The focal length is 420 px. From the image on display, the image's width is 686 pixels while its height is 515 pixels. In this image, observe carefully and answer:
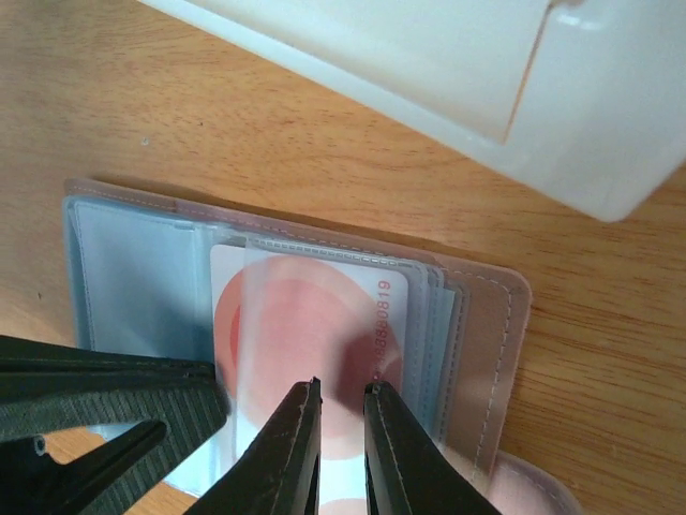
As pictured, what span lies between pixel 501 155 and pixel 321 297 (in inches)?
1.95

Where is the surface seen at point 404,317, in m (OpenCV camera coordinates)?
(0.014, 0.014, 0.092)

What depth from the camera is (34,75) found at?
158mm

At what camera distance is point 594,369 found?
7.9cm

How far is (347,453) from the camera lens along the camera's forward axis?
105 mm

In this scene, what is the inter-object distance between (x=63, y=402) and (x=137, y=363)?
0.074ft

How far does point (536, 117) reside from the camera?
2.93 inches

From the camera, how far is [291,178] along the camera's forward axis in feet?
0.349

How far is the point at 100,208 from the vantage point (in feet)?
0.439

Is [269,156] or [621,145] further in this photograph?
[269,156]

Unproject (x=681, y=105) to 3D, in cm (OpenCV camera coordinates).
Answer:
(5.2, -2.2, 6.3)

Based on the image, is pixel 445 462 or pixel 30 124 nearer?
pixel 445 462

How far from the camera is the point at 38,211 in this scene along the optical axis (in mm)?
178

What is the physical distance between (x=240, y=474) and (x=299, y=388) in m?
0.030

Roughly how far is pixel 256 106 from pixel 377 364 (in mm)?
70

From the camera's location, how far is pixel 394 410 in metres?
0.077

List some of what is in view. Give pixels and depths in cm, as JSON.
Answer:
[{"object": "card", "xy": [311, 311], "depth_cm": 10.1}]

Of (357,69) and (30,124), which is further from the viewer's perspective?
(30,124)
